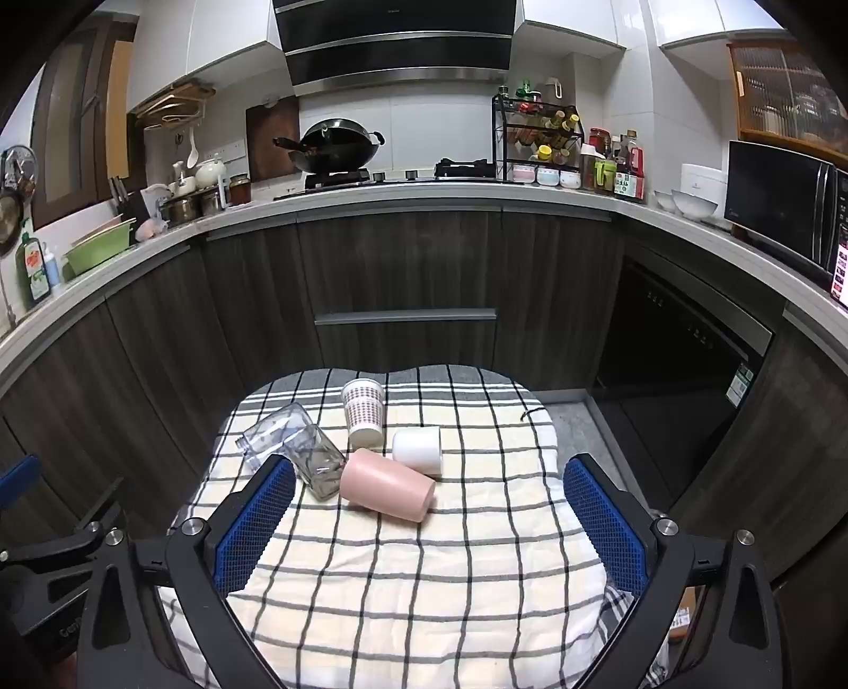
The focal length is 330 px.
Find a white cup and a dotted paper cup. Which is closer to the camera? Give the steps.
White cup: at (419, 450), depth ≈ 42.2 cm
Dotted paper cup: at (363, 413), depth ≈ 48.8 cm
Compare the depths: 42.2 < 48.8
Answer: white cup
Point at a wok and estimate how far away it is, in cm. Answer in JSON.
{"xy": [339, 142], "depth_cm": 85.4}
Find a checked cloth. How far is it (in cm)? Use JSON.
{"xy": [424, 557], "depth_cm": 34.6}
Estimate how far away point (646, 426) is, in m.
0.79
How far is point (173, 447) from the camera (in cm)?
73.8
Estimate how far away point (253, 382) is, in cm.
117.7
